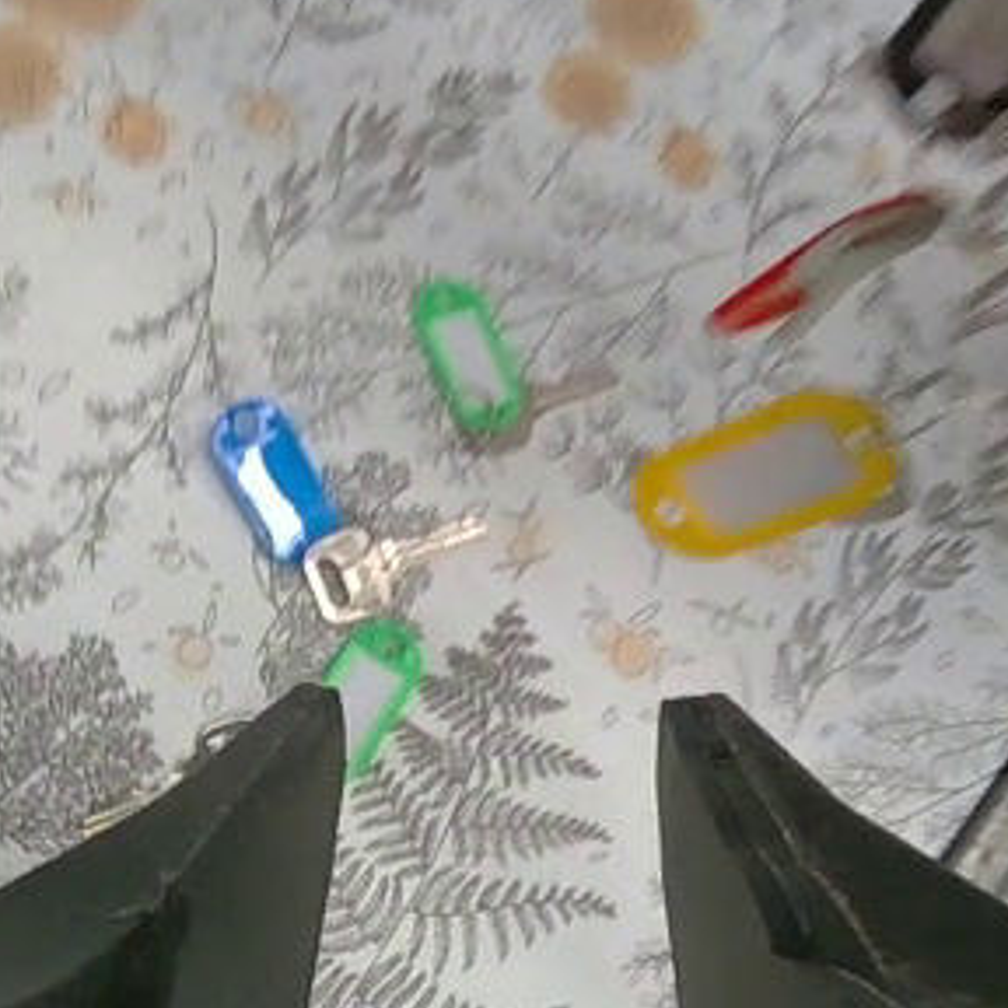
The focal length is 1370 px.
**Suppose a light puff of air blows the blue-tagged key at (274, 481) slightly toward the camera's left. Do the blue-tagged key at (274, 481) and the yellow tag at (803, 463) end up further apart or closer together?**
Further apart.

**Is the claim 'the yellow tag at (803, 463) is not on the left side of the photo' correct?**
Yes.

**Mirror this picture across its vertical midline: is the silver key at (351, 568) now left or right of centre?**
Right.

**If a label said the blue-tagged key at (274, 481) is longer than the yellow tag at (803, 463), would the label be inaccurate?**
Yes.

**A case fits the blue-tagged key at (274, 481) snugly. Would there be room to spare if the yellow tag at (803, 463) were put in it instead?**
No.

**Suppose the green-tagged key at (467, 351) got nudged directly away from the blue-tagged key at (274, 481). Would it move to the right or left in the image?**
Right.

